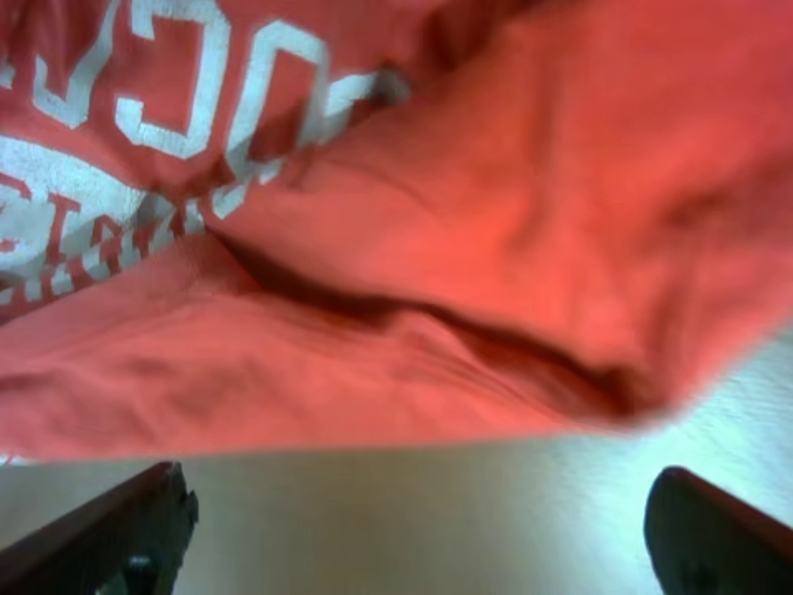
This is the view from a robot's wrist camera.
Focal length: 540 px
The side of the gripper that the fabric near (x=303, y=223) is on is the left.
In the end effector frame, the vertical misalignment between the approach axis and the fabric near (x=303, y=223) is 2.4 centimeters up.
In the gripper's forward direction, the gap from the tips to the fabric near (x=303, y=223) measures 8.4 centimeters.
